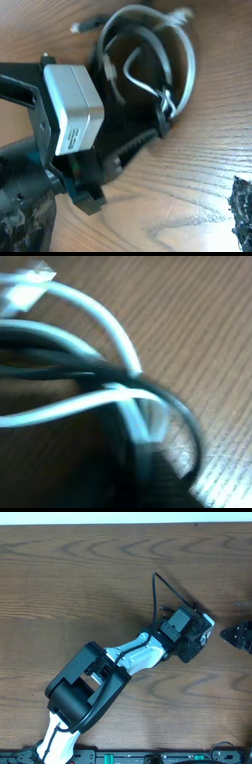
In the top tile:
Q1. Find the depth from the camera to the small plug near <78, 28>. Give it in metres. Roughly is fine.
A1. 0.30

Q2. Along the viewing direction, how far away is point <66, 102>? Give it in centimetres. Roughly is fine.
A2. 12

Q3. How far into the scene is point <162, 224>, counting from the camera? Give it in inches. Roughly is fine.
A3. 10

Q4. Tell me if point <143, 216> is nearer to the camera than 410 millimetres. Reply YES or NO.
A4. YES

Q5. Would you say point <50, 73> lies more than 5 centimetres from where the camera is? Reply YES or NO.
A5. YES

